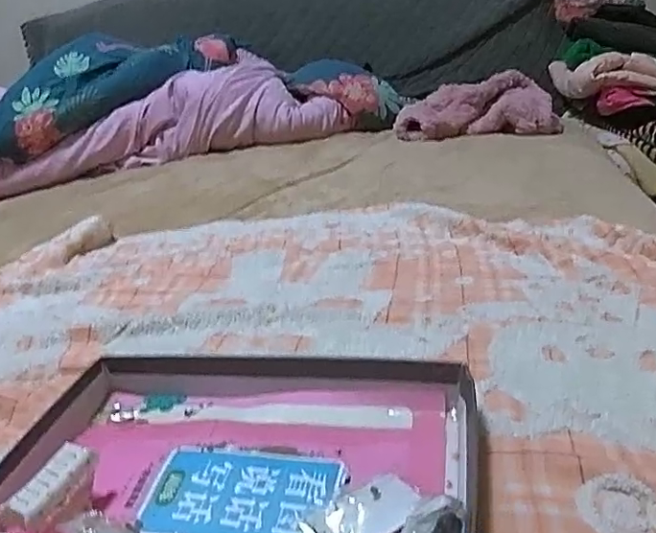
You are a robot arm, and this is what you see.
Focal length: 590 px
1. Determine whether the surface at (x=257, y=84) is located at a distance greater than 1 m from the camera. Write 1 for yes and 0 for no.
1
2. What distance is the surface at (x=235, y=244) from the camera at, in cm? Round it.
80 cm
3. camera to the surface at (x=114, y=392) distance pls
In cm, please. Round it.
48 cm
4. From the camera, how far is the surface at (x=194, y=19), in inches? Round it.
82 in
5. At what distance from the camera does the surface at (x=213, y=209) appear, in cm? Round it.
104 cm
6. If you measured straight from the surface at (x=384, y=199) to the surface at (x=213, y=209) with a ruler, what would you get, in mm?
303 mm
